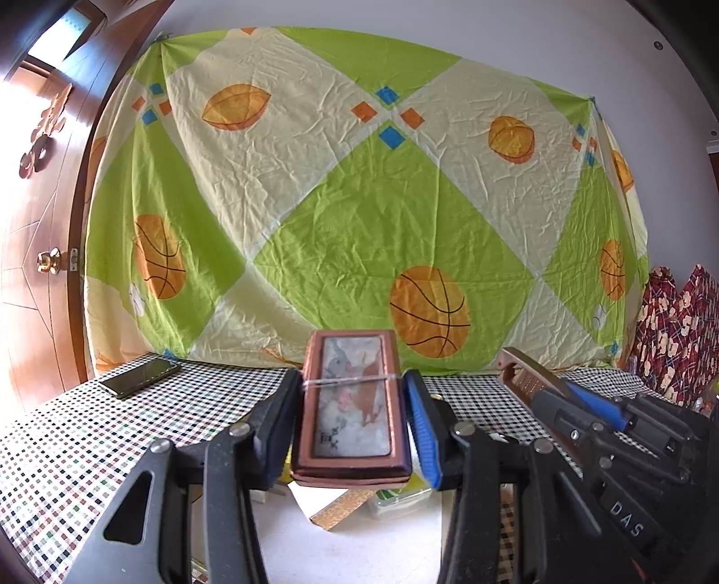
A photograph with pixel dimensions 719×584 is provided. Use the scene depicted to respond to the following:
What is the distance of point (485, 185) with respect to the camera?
0.43 m

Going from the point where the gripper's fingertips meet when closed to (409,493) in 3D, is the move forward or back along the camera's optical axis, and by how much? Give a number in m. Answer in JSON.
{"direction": "forward", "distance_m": 0.046}

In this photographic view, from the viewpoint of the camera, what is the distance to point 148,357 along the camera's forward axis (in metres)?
0.45

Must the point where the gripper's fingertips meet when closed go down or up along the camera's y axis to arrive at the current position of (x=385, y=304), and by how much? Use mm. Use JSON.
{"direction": "up", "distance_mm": 39}

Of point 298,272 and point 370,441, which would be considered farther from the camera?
point 298,272

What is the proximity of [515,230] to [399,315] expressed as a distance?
11.25 inches

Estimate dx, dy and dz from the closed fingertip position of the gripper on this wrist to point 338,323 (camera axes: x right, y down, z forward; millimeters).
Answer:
(-22, -7, 336)

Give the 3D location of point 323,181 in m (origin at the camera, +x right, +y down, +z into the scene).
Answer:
(-0.047, -0.207, 0.418)

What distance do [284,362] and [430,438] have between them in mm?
444

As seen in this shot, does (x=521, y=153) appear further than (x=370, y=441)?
Yes

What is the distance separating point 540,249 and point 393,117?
1.262 feet

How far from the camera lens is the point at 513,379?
15.0 centimetres

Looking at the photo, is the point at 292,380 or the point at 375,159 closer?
the point at 292,380

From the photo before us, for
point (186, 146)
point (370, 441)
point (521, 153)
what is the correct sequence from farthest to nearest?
point (521, 153)
point (186, 146)
point (370, 441)

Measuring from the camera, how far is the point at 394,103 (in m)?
0.40

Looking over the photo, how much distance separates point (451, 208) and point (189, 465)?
488 mm

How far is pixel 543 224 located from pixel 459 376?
14.26 inches

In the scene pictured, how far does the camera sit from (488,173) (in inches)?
16.96

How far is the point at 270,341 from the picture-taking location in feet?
1.56

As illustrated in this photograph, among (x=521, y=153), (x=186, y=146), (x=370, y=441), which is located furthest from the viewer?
(x=521, y=153)

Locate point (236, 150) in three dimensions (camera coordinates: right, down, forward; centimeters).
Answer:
(-20.4, -27.8, 39.9)

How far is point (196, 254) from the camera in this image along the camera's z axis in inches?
16.98

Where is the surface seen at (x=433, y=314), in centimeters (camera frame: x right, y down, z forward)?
(14.1, 1.2, 45.8)

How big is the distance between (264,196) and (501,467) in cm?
46.4

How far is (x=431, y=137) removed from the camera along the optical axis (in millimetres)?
417

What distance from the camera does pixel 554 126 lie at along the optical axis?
0.42 metres

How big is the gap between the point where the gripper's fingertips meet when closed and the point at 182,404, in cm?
32.0
